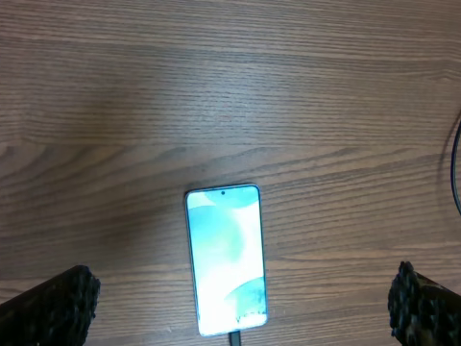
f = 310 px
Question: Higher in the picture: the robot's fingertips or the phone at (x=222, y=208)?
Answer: the phone at (x=222, y=208)

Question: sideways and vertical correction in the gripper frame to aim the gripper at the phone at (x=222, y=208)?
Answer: left: 0.025 meters / down: 0.094 meters

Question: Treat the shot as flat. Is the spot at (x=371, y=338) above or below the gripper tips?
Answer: below

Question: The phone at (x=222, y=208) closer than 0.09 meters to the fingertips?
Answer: no

